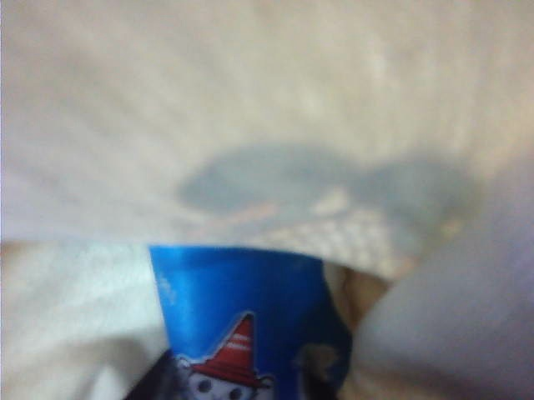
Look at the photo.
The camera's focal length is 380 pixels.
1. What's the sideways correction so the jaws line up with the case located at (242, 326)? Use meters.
0.002 m to the right
